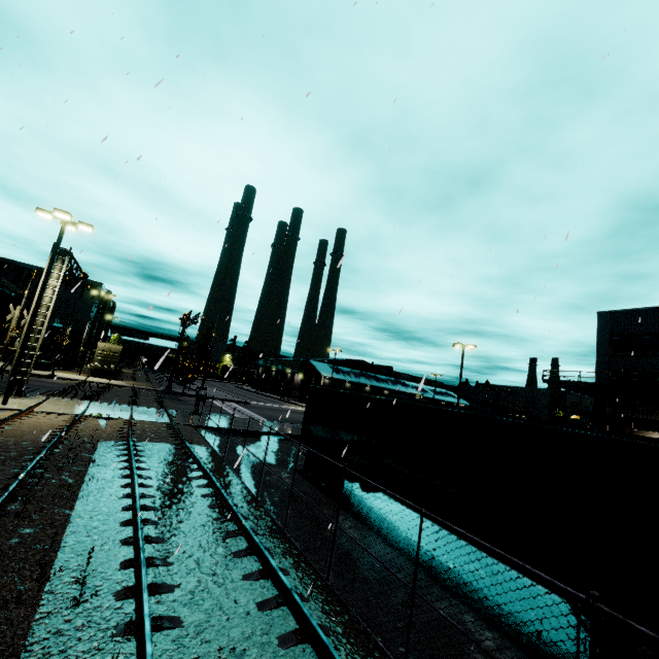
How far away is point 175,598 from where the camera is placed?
194 inches

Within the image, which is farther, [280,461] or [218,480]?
[280,461]

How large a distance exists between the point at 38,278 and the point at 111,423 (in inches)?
2403

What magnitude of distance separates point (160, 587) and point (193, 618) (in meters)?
0.82

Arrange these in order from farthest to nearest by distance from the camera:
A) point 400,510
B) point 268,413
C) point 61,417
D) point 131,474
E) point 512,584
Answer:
point 268,413 → point 61,417 → point 400,510 → point 131,474 → point 512,584

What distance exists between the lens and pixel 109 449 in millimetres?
11953

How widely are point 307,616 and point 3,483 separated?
25.8 feet

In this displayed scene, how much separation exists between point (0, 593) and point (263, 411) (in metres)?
32.7

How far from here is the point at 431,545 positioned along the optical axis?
31.6 feet

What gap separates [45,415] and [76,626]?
1547 centimetres

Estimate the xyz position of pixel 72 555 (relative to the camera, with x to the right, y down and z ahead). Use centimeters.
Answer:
(-443, 390, 568)

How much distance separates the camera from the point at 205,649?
4.17 metres

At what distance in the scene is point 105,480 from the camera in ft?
29.8

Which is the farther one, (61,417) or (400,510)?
(61,417)

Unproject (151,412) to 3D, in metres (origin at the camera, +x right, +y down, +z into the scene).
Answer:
(-11.50, 5.37, 21.33)

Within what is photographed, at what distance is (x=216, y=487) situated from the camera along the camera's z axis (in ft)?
31.1

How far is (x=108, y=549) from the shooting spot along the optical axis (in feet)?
19.3

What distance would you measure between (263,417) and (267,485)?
20.3m

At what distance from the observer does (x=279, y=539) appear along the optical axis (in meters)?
7.52

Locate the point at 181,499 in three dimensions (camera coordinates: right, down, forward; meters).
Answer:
(-3.83, 4.42, 8.54)

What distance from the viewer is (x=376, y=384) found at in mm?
62719

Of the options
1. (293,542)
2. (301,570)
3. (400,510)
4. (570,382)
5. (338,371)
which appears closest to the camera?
(301,570)

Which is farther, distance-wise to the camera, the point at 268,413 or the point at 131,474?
the point at 268,413
